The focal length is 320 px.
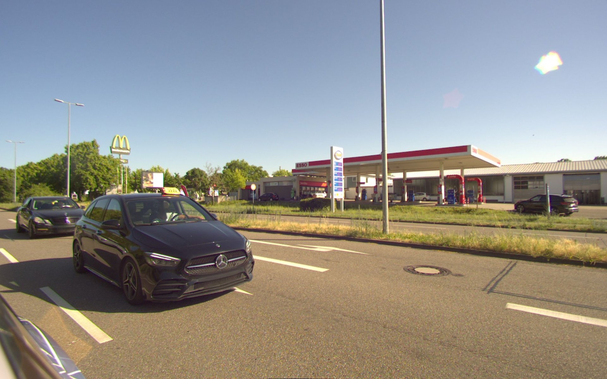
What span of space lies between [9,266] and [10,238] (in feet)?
21.6

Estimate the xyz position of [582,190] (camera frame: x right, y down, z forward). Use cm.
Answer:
(3881, 26, 4321)

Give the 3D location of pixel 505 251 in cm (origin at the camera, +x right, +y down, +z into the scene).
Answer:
(478, 142, 728)

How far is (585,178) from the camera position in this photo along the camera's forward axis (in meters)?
42.9

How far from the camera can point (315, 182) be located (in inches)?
2301

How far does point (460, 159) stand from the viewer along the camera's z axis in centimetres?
3436

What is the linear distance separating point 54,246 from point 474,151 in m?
33.6

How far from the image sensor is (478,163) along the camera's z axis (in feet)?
129

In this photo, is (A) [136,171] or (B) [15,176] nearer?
(B) [15,176]

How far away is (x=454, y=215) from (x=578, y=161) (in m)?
43.0

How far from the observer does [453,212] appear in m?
28.4

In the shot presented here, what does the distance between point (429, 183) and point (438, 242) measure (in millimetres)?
51659

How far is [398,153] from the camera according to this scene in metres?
35.6

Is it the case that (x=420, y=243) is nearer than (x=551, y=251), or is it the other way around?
(x=551, y=251)

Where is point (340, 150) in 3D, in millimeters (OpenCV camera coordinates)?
(4305, -3761, 32208)

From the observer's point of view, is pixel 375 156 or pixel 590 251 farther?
pixel 375 156

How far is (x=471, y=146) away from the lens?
3083 cm

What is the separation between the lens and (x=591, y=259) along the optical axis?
630cm

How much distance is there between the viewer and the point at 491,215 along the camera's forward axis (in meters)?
26.0

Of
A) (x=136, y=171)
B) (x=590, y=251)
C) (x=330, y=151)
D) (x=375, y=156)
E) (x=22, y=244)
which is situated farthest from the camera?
(x=136, y=171)

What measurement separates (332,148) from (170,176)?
50831 millimetres

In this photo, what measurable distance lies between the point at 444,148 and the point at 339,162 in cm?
1098

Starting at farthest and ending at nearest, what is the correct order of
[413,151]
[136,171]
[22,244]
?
[136,171], [413,151], [22,244]
